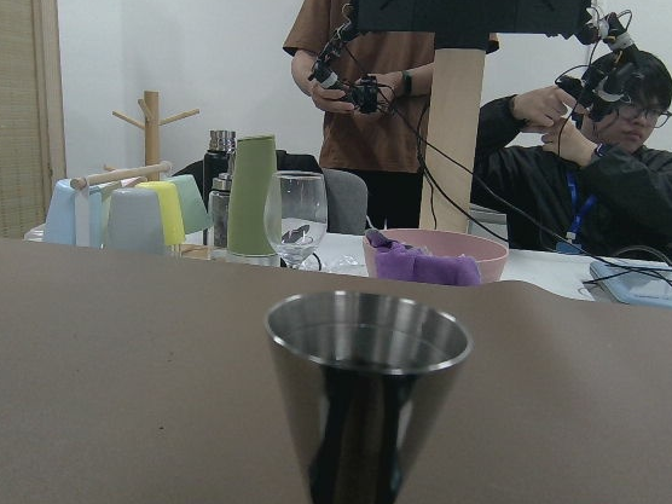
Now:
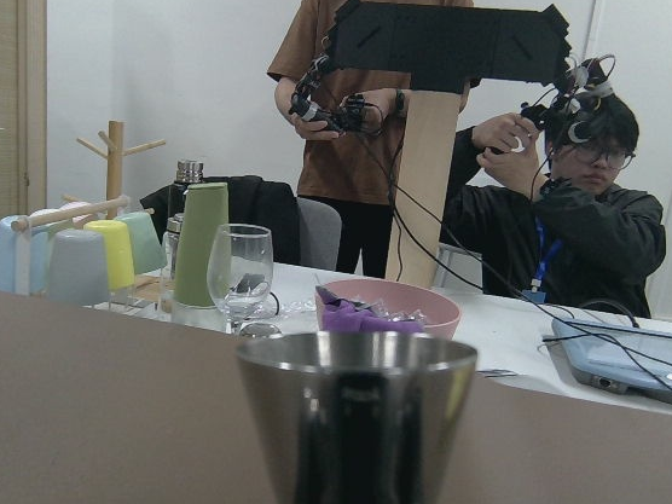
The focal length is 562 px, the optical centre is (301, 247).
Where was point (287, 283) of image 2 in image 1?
[324, 246]
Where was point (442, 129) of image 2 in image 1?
[469, 85]
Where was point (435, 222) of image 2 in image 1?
[466, 176]
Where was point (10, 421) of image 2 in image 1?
[115, 335]
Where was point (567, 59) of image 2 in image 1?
[589, 10]
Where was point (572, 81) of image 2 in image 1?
[595, 32]
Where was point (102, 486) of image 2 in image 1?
[218, 377]
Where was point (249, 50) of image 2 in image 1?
[258, 33]
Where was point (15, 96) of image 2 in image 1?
[34, 87]
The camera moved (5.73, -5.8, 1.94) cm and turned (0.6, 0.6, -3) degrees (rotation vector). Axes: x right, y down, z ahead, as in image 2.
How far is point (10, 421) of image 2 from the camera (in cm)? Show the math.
In image 1: (115, 335)
Lens distortion: small
With the camera's turn undone = (115, 335) rotated by (-0.6, -0.6, 3) degrees = (104, 331)
Parallax in x = 104 - 10 = 94 px
Pixels from centre = 104 - 301 = -197 px
Depth = (focal length * move right - pixels from centre * move ahead) / parallax = (562 * 5.73 - (-197) * 1.94) / 94 = (3220.26 - (-382.18)) / 94 = 3602.44 / 94 = 38.3 cm
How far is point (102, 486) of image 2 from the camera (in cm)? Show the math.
In image 1: (218, 377)
Lens distortion: small
With the camera's turn undone = (218, 377) rotated by (-0.6, -0.6, 3) degrees = (205, 379)
Parallax in y = 379 - 486 = -107 px
Pixels from centre = 379 - 247 = 132 px
Depth = (focal length * move down - pixels from centre * move ahead) / parallax = (562 * (-5.8) - 132 * 1.94) / (-107) = (-3259.6 - 256.08) / (-107) = -3515.68 / (-107) = 32.9 cm
